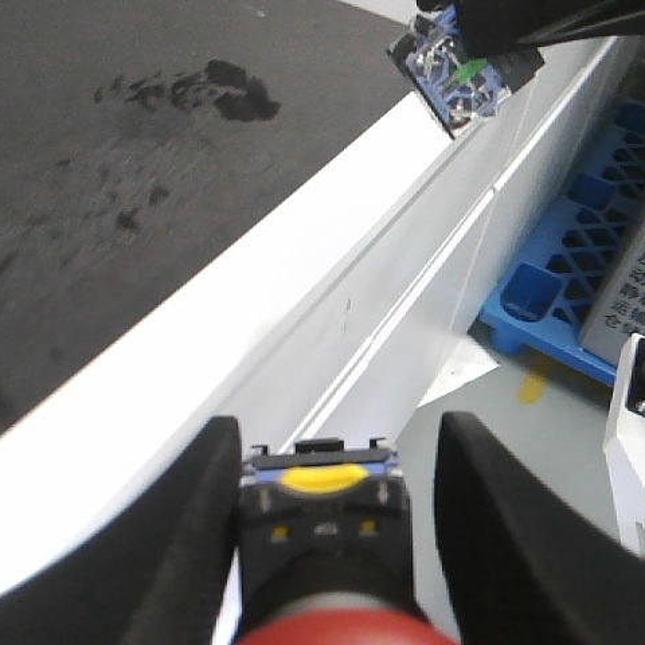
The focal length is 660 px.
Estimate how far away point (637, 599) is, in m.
0.065
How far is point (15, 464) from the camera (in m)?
0.297
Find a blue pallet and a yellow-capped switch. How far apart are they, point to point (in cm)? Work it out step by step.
Blue pallet: pixel (539, 305), depth ≈ 132.5 cm
Yellow-capped switch: pixel (315, 480), depth ≈ 10.7 cm
Offset across the image ≈ 40.3 cm
Depth offset = 132.5 - 10.7 = 121.8 cm
Total distance = √(offset across the image² + depth offset²) = √(40.3² + 121.8²) = 128.3 cm
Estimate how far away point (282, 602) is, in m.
0.086
